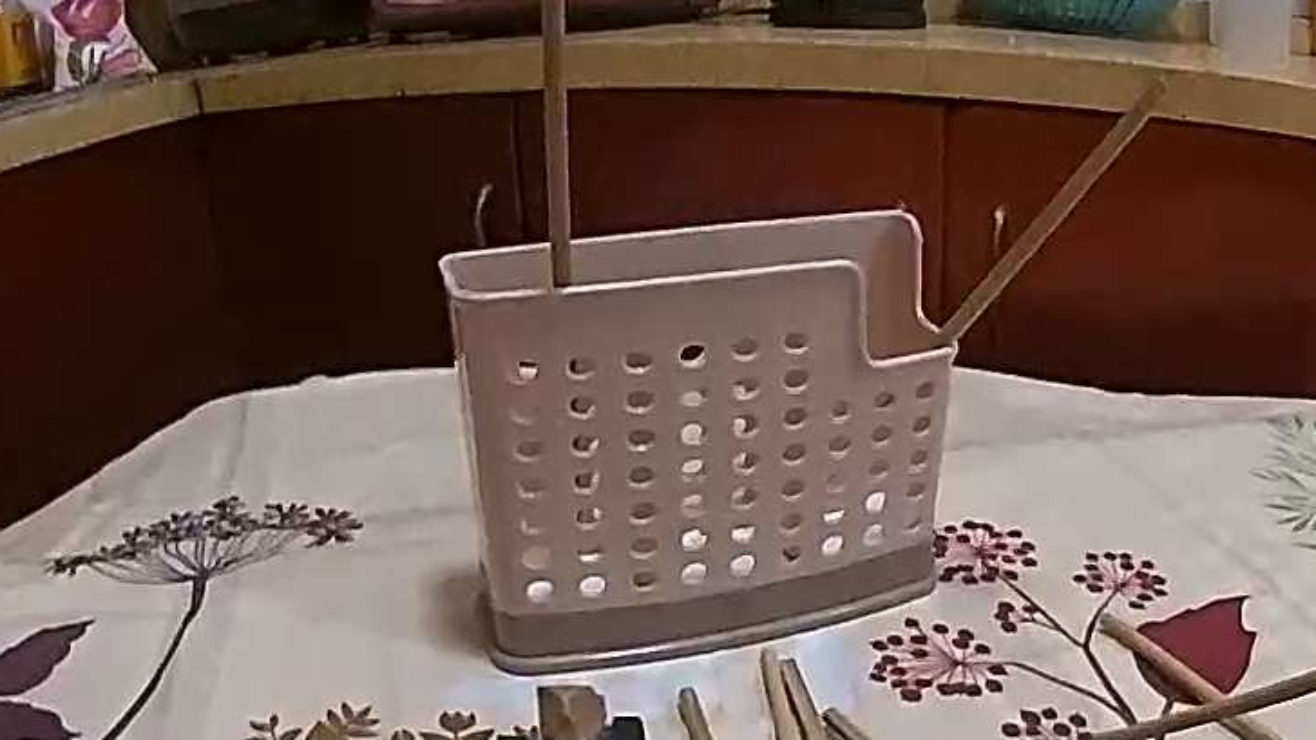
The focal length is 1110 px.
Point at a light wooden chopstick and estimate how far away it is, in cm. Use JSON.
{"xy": [1061, 203], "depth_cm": 35.6}
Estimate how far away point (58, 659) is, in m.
0.435
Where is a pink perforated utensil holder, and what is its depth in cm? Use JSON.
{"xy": [710, 431], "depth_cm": 38.1}
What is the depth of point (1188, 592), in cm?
42.0
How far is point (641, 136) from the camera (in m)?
0.860
